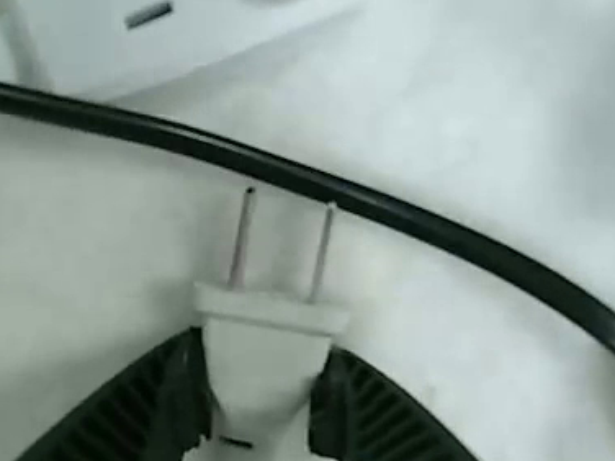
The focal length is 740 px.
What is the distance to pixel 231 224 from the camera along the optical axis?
131mm

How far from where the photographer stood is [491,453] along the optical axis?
133 millimetres

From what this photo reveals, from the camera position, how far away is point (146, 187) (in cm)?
13.0

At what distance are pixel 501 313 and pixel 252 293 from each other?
0.143 feet

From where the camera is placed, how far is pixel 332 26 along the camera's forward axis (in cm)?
13.1

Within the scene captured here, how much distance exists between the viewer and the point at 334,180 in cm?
12.3

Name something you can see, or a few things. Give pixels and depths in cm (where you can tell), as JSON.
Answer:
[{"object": "white two-prong plug", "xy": [265, 337], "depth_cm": 12.2}, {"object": "black cable", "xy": [403, 214]}]

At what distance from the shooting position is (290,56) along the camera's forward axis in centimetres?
13.1

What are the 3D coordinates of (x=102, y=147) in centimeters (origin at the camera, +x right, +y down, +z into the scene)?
(-3.6, -1.5, 13.0)

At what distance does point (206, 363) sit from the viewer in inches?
4.83

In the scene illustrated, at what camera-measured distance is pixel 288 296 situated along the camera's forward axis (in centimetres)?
12.8

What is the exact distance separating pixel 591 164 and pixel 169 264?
7.5 cm

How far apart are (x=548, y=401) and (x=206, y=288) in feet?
0.207

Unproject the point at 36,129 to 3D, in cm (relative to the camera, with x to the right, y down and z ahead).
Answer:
(-4.8, -1.8, 12.9)

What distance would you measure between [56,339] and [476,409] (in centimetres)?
7.6
